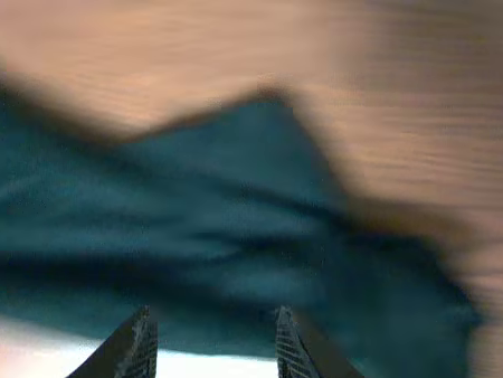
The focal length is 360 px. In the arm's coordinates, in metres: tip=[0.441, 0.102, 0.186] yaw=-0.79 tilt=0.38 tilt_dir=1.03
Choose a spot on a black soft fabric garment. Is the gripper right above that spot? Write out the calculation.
Black soft fabric garment: at (38, 227)
Going straight down, the gripper lands at: (243, 229)
Gap right in the picture: about -0.175 m
Gap up in the picture: about -0.002 m
Picture right, in the arm's axes = (cos(yaw), sin(yaw)) = (cos(-0.79), sin(-0.79)) = (0.704, -0.710)
Picture up, in the arm's axes = (-sin(yaw), cos(yaw)) = (0.710, 0.704)
Move = gap right * picture right + gap up * picture up = -0.175 * (0.704, -0.710) + (-0.002) * (0.710, 0.704) = (-0.125, 0.123) m
New position = tip + move = (0.441, 0.102) + (-0.125, 0.123) = (0.316, 0.225) m
Distance to move = sqrt((-0.125)^2 + 0.123^2) = 0.175 m
Lined up (within 0.02 m)? 0.175 >= 0.02, so no
